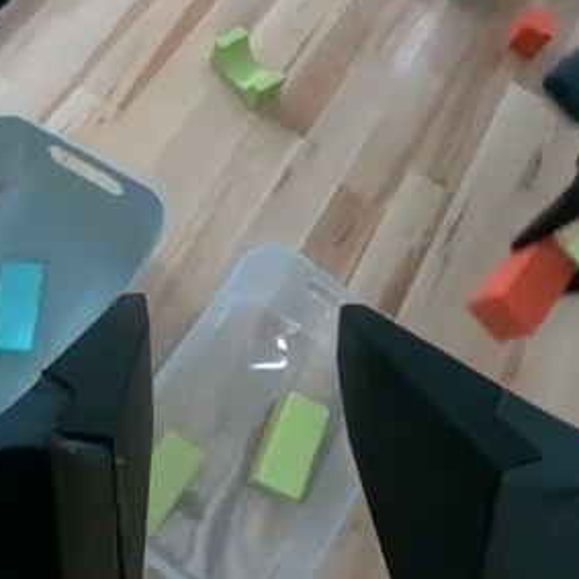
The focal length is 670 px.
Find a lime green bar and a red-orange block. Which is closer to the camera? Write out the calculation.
Lime green bar: at (293, 434), depth ≈ 42.6 cm
Red-orange block: at (526, 285), depth ≈ 37.0 cm
Compare the depths: 37.0 < 42.6
Closer to the camera: red-orange block
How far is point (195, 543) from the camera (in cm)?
42.4
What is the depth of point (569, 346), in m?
0.52
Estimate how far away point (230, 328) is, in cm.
48.4
